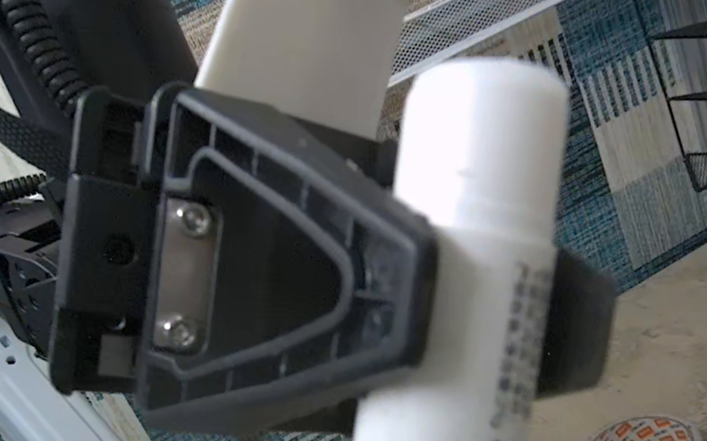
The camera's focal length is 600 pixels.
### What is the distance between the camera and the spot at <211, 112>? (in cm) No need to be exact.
12cm

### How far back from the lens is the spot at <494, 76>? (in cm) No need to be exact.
8cm

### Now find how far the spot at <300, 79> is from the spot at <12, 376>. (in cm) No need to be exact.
35cm

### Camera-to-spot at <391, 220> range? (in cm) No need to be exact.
8cm

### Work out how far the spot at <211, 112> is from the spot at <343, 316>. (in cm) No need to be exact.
6cm

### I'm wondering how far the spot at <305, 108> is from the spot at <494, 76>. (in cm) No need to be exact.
9cm

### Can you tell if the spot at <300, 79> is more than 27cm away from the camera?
no

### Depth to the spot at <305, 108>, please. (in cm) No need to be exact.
16cm

